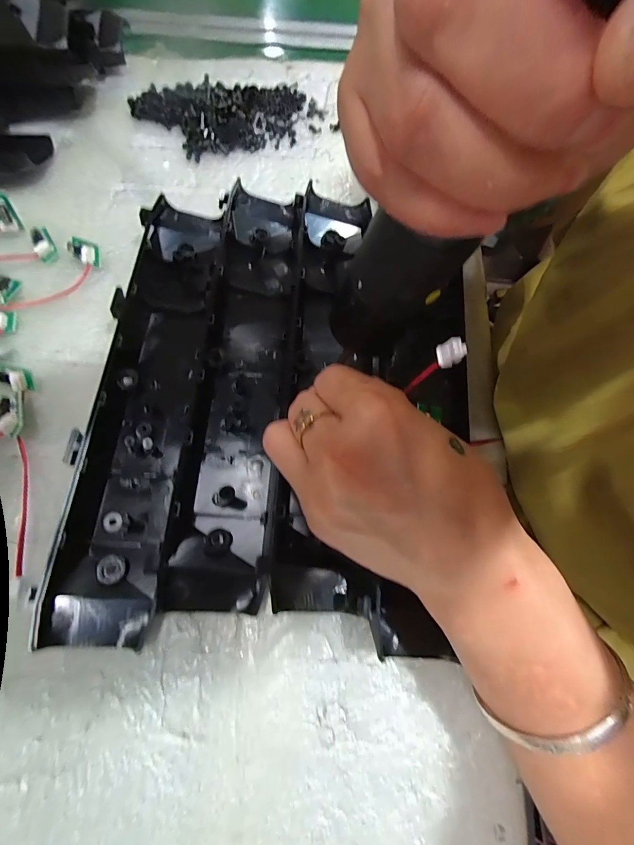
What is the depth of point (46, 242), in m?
0.260
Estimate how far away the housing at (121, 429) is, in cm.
21.6
